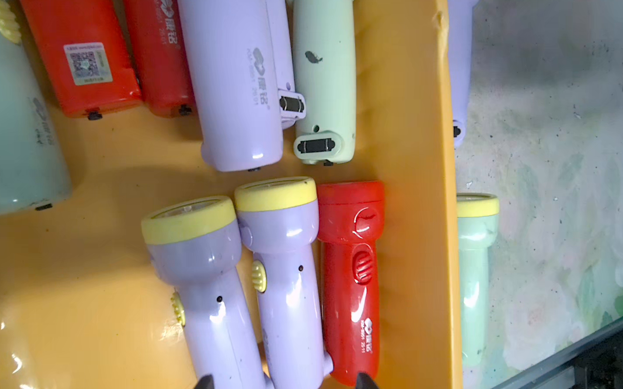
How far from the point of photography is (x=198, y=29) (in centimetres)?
11.2

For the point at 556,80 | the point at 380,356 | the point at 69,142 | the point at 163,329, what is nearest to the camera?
the point at 69,142

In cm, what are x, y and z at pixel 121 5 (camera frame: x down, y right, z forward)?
(-8.6, -9.3, 14.0)

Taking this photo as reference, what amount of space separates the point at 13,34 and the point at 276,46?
0.113m

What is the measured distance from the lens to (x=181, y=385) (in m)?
0.167

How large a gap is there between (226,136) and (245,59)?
0.029 meters

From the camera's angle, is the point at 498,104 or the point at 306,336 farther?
the point at 498,104

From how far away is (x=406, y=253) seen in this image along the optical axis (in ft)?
0.582

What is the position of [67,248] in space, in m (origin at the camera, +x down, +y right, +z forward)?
(0.027, -0.129, 0.142)

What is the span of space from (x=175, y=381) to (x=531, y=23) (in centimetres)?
38.6

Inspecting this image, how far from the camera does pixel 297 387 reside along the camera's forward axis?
0.162 metres

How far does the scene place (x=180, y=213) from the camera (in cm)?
13.0

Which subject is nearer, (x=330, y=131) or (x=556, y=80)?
(x=330, y=131)

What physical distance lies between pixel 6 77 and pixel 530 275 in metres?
0.402

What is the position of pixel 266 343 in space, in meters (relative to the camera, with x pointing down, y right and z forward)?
(0.081, -0.027, 0.165)

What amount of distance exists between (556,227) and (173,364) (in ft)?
1.187

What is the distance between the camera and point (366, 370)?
0.179m

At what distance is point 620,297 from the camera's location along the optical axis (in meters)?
0.364

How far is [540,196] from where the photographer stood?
301 millimetres

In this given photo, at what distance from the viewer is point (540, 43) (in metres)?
0.291

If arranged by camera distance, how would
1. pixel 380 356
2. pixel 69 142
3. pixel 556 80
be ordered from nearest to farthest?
pixel 69 142, pixel 380 356, pixel 556 80

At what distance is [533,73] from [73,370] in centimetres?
40.6

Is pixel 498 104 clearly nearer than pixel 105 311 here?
No
